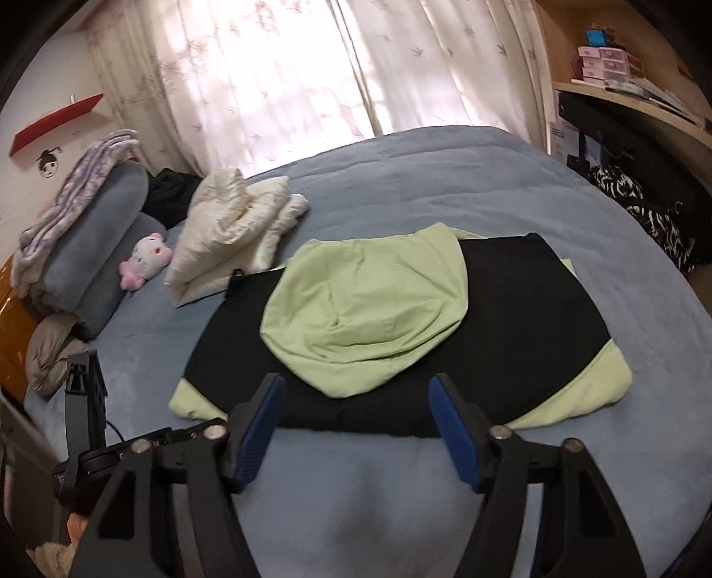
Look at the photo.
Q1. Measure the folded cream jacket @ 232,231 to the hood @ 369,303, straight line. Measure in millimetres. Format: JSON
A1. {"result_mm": 280}

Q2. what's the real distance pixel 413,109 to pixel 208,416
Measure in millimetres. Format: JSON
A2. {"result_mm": 1337}

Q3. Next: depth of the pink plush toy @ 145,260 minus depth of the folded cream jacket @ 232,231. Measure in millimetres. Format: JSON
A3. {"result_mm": 247}

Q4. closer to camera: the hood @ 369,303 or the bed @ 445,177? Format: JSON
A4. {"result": "hood"}

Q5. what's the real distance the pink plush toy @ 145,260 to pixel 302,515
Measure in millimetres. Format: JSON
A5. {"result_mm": 868}

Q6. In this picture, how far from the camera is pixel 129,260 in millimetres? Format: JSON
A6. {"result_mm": 686}

